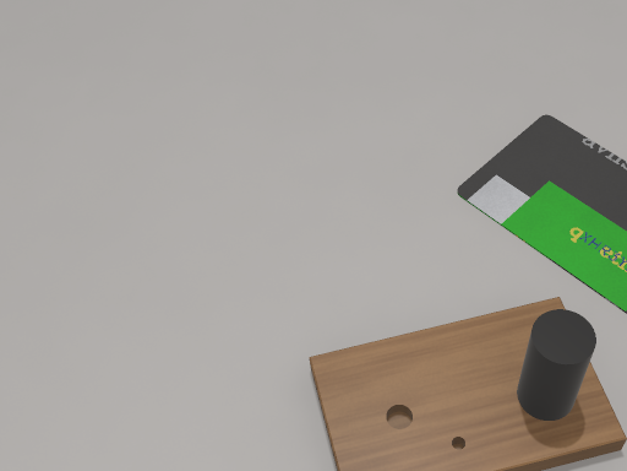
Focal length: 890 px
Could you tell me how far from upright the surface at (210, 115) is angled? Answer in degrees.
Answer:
roughly 90°
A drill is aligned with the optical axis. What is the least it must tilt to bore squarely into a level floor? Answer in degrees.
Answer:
roughly 36°
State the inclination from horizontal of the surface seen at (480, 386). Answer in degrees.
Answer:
roughly 0°
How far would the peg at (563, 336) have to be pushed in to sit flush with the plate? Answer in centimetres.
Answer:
roughly 4 cm
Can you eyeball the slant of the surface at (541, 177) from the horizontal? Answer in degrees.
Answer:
roughly 0°
